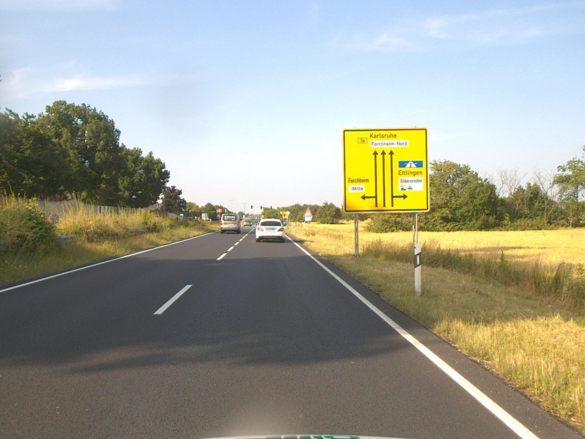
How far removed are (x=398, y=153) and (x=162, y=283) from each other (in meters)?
13.4

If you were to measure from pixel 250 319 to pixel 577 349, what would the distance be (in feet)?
14.4

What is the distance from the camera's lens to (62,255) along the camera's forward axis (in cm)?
1926

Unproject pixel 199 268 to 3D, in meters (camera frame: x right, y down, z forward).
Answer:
(-2.75, 1.38, 17.39)

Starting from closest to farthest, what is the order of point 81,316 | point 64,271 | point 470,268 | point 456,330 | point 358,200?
point 456,330, point 81,316, point 64,271, point 470,268, point 358,200

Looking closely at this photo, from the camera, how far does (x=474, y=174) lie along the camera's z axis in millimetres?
65367

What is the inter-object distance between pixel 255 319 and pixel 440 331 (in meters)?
2.69

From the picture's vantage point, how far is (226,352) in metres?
6.68

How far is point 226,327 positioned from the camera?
8.24 metres

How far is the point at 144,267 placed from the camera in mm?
17703

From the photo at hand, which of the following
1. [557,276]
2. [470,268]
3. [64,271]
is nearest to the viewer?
[557,276]

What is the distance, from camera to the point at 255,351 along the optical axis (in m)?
6.79

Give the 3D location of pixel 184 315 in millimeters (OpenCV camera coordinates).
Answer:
(-1685, 1426, 9215)

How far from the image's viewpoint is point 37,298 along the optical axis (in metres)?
10.9

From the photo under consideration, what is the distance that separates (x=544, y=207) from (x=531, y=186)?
2.89 metres

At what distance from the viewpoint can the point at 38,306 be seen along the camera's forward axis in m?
9.91

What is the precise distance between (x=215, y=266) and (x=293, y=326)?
10.3 metres

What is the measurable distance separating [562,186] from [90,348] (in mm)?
72994

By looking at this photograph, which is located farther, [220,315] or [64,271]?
[64,271]

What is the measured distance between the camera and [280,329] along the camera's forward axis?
8.23m

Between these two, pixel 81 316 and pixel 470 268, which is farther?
pixel 470 268

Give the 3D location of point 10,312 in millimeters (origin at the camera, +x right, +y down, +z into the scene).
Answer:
(-4485, 1407, 9292)

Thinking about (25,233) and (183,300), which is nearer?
(183,300)
